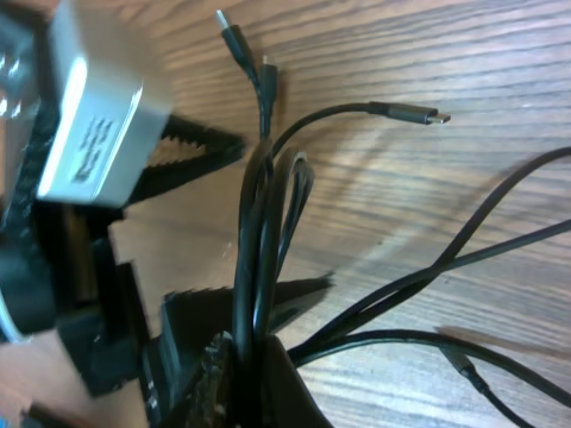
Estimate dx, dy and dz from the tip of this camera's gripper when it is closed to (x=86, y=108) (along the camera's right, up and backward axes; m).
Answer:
(-0.045, 0.062, -0.002)

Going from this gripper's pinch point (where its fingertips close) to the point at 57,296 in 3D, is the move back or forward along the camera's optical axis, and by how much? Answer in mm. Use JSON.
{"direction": "forward", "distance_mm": 39}

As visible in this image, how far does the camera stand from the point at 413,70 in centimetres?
25.5

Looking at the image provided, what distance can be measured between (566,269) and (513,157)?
72 millimetres

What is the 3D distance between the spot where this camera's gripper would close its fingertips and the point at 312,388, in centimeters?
25.3

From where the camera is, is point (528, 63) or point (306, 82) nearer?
point (528, 63)

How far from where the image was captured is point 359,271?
28.9cm

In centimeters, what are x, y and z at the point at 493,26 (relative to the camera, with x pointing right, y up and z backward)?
(12.2, 11.0, -23.4)

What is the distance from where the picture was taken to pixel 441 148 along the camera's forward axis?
0.26 metres

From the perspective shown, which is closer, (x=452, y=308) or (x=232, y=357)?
(x=232, y=357)

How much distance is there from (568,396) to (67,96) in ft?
1.01

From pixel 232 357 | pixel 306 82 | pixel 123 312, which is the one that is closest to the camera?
pixel 232 357

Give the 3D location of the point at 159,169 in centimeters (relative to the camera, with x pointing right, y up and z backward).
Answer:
(-7.0, 2.5, -21.0)

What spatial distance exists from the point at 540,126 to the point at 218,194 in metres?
0.23

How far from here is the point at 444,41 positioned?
24.5cm

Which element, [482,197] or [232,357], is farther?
[482,197]

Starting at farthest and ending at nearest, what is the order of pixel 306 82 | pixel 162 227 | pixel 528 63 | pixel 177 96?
pixel 162 227, pixel 177 96, pixel 306 82, pixel 528 63

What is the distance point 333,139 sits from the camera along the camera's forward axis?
282 millimetres

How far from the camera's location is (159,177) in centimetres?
21.0

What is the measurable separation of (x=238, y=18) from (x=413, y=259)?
0.22 meters

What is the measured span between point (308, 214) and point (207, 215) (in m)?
0.10

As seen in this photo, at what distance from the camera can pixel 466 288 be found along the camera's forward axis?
0.26m

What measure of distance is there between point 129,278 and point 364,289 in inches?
7.03

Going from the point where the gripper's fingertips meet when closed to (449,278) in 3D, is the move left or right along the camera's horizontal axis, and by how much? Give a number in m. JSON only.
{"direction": "right", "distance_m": 0.116}

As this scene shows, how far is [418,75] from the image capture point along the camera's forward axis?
0.25m

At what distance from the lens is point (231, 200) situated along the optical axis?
32.6cm

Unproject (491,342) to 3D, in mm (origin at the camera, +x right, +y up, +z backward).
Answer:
(134, -84, -260)
